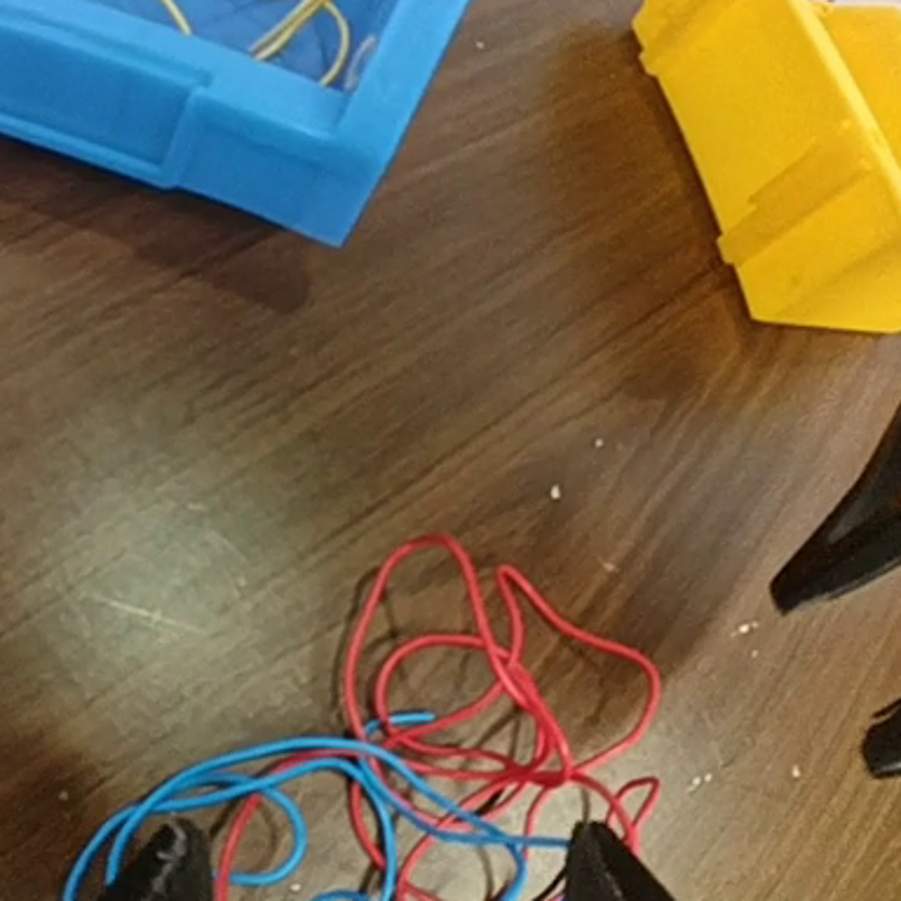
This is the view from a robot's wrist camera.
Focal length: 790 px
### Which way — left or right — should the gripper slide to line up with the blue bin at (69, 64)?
Left.

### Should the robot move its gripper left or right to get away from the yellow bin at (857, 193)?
Left.

